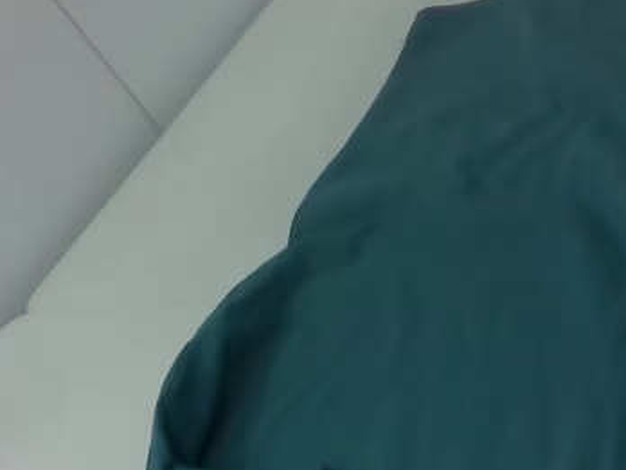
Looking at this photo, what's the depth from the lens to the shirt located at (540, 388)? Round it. Its depth is about 41 cm.
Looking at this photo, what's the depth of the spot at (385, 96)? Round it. Its depth is about 70 cm.
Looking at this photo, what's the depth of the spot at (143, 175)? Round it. Its depth is about 91 cm.
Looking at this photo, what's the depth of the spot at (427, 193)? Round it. Its depth is about 58 cm.
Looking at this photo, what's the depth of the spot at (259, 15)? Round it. Its depth is about 106 cm.
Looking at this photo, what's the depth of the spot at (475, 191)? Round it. Its depth is about 55 cm.
